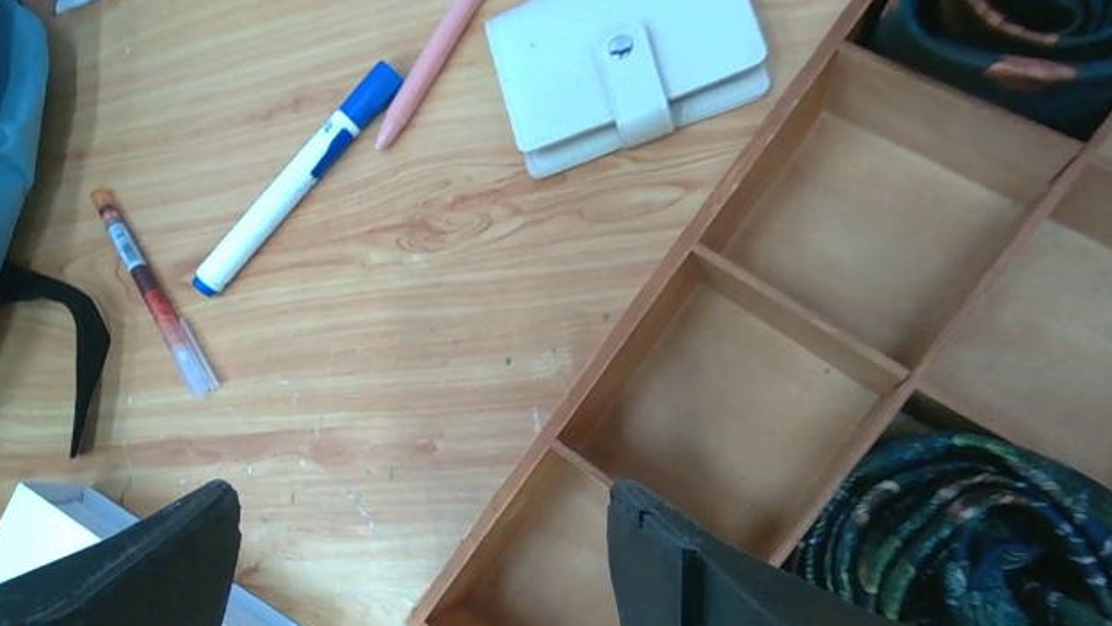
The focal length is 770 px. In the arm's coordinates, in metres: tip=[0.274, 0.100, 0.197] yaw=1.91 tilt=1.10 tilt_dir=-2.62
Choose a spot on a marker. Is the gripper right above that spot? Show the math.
Marker: at (367, 102)
Spot straight below the gripper: (585, 531)
Error right in the picture ~ -0.092 m
Error up in the picture ~ 0.201 m
Picture right, in the arm's axes = (cos(yaw), sin(yaw)) = (cos(1.91), sin(1.91)) = (-0.333, 0.943)
Picture up, in the arm's axes = (-sin(yaw), cos(yaw)) = (-0.943, -0.333)
Move = error right * picture right + error up * picture up = -0.092 * (-0.333, 0.943) + 0.201 * (-0.943, -0.333) = (-0.159, -0.154) m
New position = tip + move = (0.274, 0.100) + (-0.159, -0.154) = (0.115, -0.054) m
Length of the move = sqrt((-0.159)**2 + (-0.154)**2) = 0.221 m
Lined up (within 0.02 m)? 0.221 >= 0.02, so no
